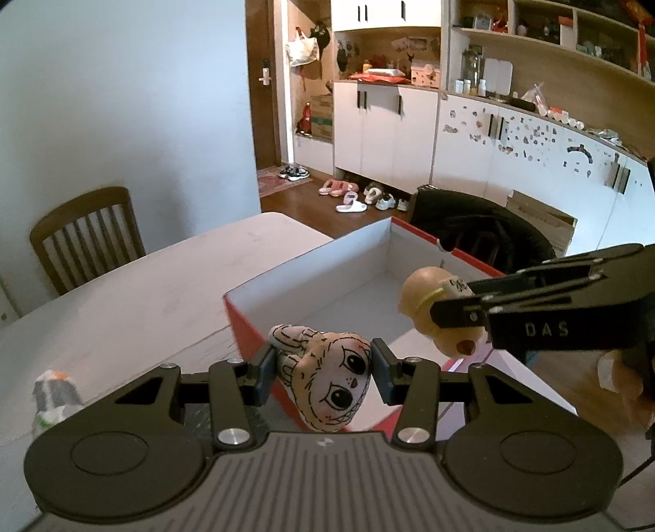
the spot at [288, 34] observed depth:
2.31 m
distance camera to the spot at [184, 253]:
0.58 m
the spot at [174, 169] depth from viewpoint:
1.10 m
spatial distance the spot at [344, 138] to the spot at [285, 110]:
0.82 m
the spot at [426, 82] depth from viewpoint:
1.77 m
